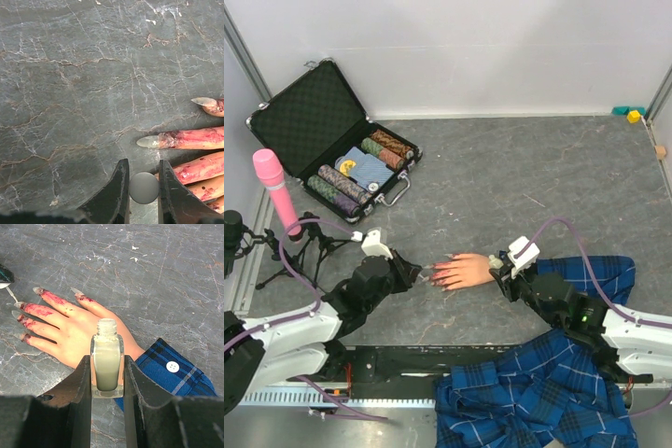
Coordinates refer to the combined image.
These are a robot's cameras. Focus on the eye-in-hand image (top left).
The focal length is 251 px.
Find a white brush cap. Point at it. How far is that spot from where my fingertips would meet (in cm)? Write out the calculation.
Where the fingertips would meet: pixel (146, 166), depth ≈ 14.9 cm
White brush cap: pixel (144, 187), depth ≈ 11.9 cm
Ahead = object depth - fingertip depth = 11.9 - 14.9 = -3.0 cm
Right of the fingertips ≈ -0.1 cm
Down from the fingertips ≈ 0.6 cm
Distance = √(ahead² + right² + down²) = √((-3.0)² + (-0.1)² + 0.6²) = 3.1 cm
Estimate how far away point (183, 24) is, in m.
0.22
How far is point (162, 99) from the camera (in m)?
0.20
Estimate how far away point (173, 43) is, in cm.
20.9
